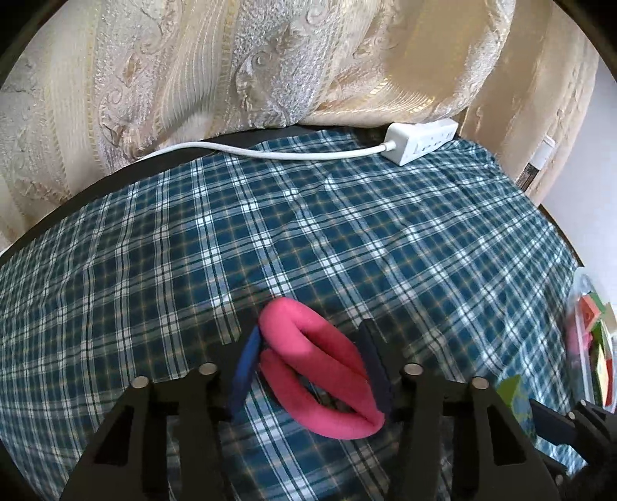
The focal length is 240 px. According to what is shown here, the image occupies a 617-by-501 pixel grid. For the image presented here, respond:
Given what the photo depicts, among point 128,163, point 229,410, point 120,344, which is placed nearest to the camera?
point 229,410

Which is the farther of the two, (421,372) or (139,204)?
(139,204)

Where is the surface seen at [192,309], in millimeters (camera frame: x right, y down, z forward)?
(-73, 30, 134)

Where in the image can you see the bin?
(590, 332)

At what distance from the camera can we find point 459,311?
0.478ft

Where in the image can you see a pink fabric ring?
[316, 366]

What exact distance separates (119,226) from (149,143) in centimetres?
10.6

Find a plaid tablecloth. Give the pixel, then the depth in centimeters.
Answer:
(347,231), 18.0 centimeters

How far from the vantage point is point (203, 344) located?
0.123m

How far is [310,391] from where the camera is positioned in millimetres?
114

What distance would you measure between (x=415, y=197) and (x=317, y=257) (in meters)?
0.128

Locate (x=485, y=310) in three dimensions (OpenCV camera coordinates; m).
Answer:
(0.139, 0.039, 0.147)

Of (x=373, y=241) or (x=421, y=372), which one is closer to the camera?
(x=421, y=372)

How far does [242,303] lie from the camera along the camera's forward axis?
0.461 ft

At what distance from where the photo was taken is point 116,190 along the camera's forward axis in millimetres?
194

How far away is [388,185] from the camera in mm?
221

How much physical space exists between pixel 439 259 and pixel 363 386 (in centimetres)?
12.4

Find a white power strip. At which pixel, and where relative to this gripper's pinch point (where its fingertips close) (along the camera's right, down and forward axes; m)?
(420, 143), offset (0.134, -0.177, 0.107)

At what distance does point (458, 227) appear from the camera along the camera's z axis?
0.194m

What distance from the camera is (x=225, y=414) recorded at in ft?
0.199

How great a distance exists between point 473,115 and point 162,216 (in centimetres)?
57.8
